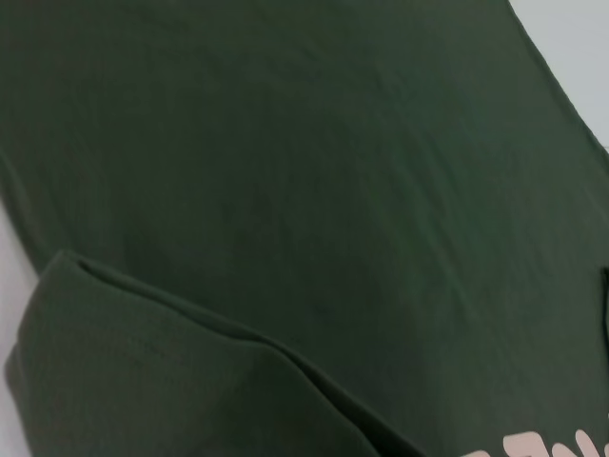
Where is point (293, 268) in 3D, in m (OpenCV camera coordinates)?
(-0.002, 0.020, 0.310)

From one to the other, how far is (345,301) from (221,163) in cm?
10.5

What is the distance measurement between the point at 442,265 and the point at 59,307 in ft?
0.739

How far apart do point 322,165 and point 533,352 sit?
0.174 m

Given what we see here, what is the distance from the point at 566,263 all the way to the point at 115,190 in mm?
318

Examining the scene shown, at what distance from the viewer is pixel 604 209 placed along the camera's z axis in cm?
48.7

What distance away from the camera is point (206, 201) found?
30.9 centimetres

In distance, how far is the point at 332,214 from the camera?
346 millimetres

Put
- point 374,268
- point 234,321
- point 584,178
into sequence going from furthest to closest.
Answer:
point 584,178 → point 374,268 → point 234,321

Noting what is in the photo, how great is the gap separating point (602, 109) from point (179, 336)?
534mm

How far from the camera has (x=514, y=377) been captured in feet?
1.118

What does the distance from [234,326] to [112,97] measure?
0.146 metres

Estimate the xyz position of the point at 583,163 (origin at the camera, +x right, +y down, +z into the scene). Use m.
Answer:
(0.253, -0.060, 0.518)

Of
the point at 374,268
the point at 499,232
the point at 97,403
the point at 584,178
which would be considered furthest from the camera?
the point at 584,178

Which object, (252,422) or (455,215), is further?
(455,215)

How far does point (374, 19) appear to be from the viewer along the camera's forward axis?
0.493 meters

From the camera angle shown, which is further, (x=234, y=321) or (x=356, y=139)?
(x=356, y=139)

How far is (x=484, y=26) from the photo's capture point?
582mm

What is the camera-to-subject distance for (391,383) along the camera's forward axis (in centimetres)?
29.9

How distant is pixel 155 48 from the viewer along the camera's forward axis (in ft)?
1.169

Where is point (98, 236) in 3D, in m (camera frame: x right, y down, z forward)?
(-0.093, 0.002, 0.272)

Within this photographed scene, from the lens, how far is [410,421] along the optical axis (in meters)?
0.292

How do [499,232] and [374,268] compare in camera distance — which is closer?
[374,268]
